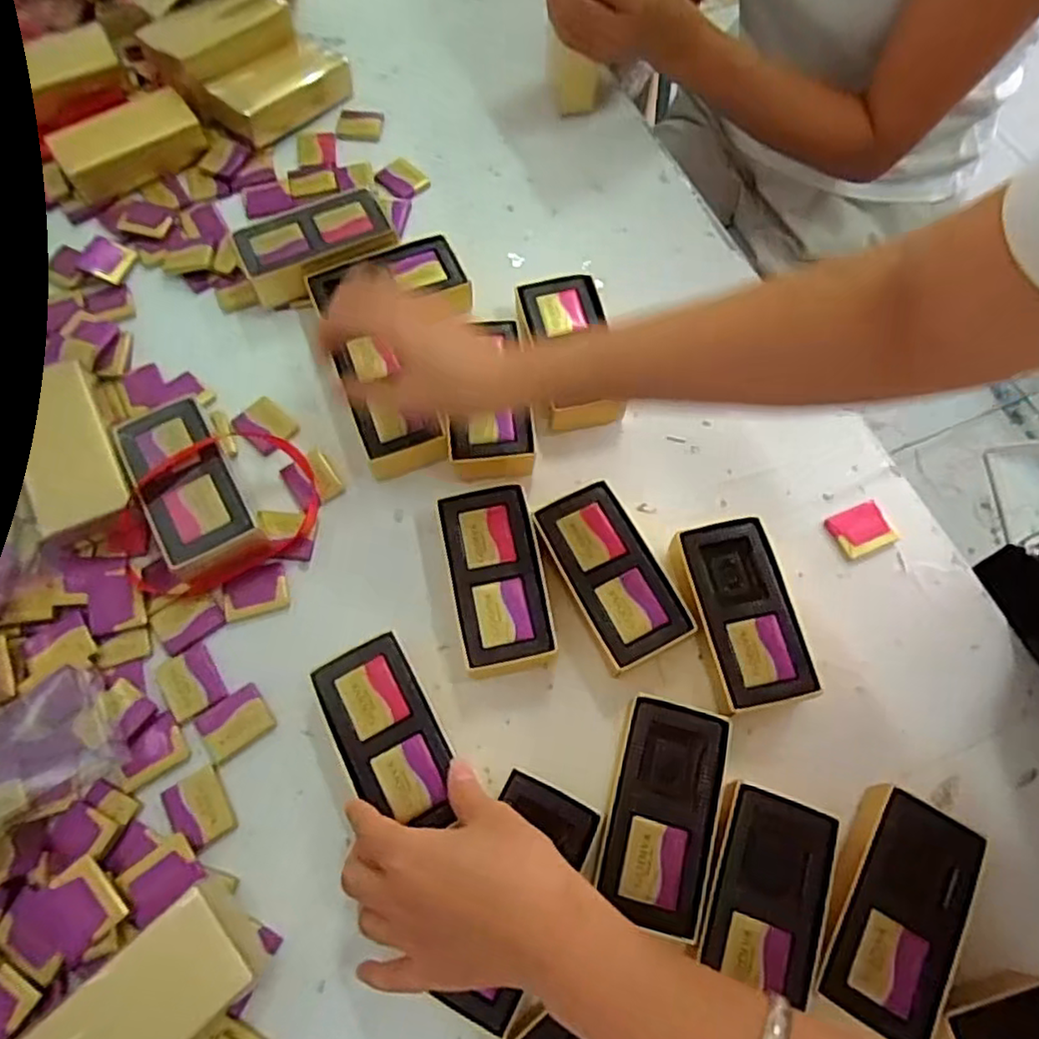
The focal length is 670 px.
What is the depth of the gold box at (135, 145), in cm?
56.7
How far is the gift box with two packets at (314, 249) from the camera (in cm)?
52.3
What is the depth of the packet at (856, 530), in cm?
45.9
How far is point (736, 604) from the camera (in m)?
0.404
